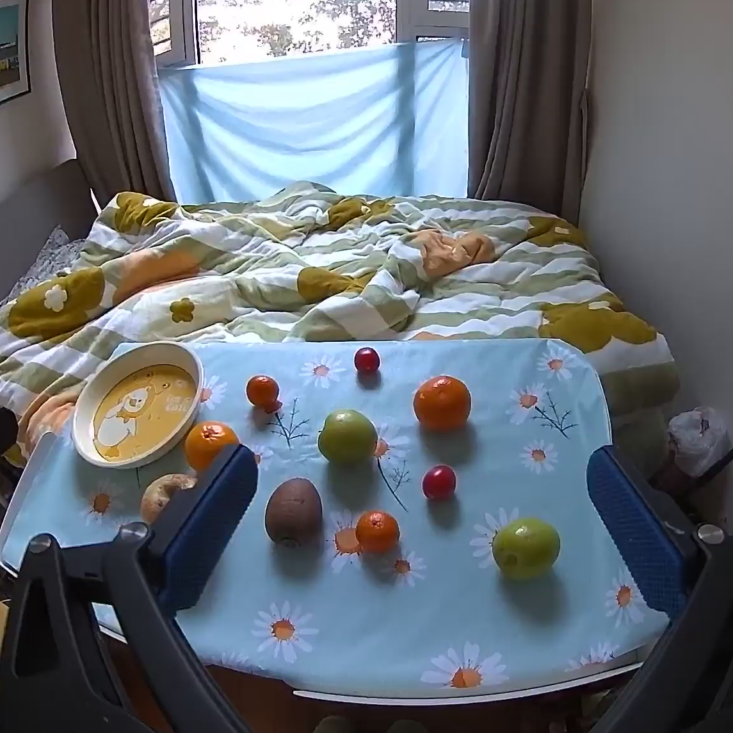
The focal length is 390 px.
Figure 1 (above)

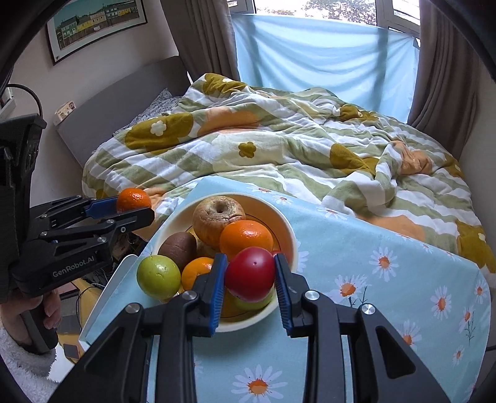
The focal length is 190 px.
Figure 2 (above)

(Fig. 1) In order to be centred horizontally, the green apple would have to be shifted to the left.
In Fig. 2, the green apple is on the left.
